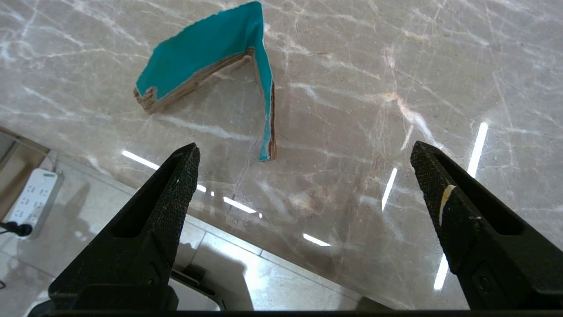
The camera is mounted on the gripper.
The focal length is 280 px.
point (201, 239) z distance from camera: 962 millimeters
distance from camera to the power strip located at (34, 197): 943 millimeters
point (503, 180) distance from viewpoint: 154 millimeters
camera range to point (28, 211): 931 millimeters
